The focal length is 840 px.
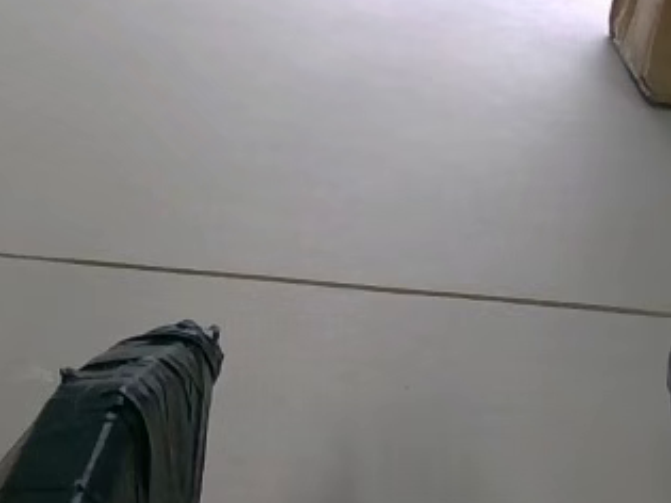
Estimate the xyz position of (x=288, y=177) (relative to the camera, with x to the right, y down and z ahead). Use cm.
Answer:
(-1.3, -2.0, 23.1)

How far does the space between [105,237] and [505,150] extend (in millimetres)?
124

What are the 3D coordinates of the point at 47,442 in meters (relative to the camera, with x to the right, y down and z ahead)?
(-0.023, 0.015, 0.066)

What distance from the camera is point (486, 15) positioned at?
35.2 centimetres

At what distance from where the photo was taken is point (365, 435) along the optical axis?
153 mm

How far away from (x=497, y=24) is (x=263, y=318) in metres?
0.211

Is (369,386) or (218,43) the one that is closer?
(369,386)

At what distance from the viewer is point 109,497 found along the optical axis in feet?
0.207

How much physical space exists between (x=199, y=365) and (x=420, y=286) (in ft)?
0.342

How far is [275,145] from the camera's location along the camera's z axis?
245 mm

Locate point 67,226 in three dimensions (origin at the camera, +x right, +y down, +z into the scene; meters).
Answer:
(-0.064, -0.006, 0.202)

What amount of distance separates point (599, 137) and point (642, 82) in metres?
0.037

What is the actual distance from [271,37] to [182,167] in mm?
101

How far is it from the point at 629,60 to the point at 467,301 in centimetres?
15.8

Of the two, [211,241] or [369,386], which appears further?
[211,241]

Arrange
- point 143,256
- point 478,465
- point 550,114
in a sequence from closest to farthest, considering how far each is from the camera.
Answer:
point 478,465 < point 143,256 < point 550,114

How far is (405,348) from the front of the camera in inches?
6.98

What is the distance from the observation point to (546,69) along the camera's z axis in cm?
31.2

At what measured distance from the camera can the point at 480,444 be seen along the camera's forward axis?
0.502 ft

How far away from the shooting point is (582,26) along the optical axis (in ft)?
1.144

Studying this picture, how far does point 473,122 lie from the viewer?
0.270 metres

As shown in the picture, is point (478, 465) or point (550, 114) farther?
point (550, 114)

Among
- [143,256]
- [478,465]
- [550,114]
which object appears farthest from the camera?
[550,114]
